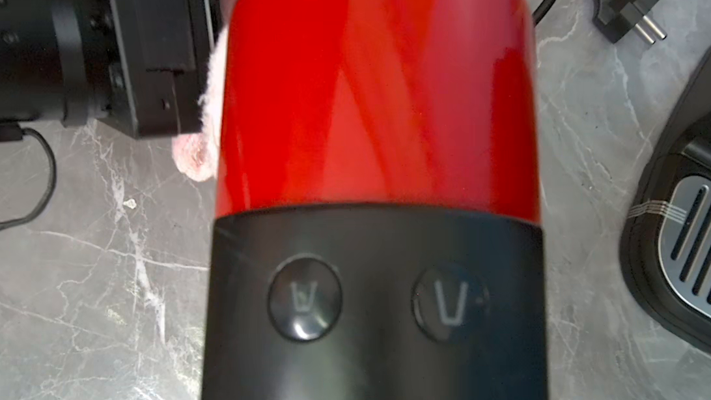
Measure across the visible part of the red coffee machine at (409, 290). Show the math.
Real span ≈ 6.8 cm
Edge pixels: (208, 290), (544, 290)
Span in the image = 544 - 208 = 336 px
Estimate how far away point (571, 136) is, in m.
0.29
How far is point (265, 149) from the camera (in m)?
0.09
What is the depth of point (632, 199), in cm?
28.2
